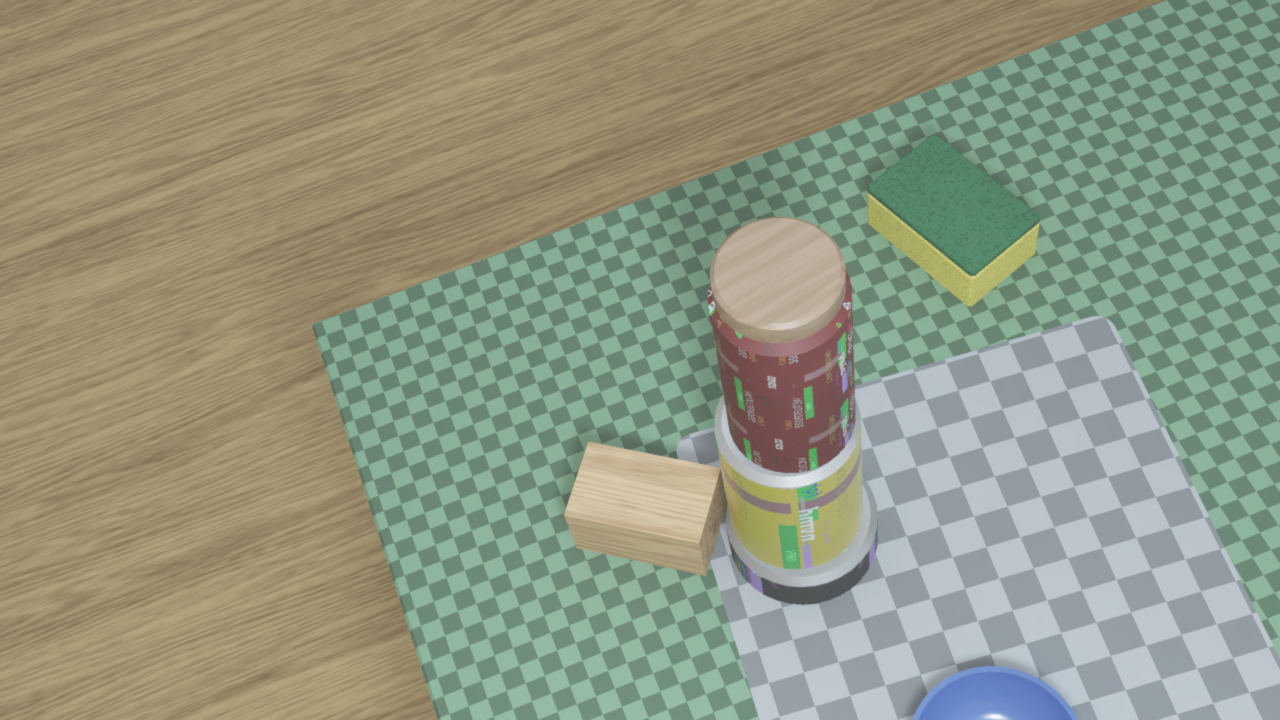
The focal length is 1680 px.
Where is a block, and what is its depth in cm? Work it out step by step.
Position in the image: (647, 508)
Endpoints: (572, 491), (720, 523)
Span in the image = √((720 - 572)² + (523 - 491)²) = 151 px
Actual span ≈ 8.6 cm
Distance = focal length · actual span / span in the image = 1680 · 8.6 / 151 = 95.7 cm
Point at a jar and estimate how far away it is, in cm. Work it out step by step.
Position in the image: (784, 343)
Endpoints: (715, 347), (853, 342)
Span in the image = √((853 - 715)² + (347 - 342)²) = 138 px
Actual span ≈ 6.2 cm
Distance = focal length · actual span / span in the image = 1680 · 6.2 / 138 = 75.5 cm
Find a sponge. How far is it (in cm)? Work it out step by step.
Position in the image: (952, 219)
Endpoints: (891, 167), (1014, 269)
Span in the image = √((1014 - 891)² + (269 - 167)²) = 160 px
Actual span ≈ 9.9 cm
Distance = focal length · actual span / span in the image = 1680 · 9.9 / 160 = 104.0 cm
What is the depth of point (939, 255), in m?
1.020
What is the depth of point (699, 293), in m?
1.065
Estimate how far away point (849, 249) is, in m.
1.068
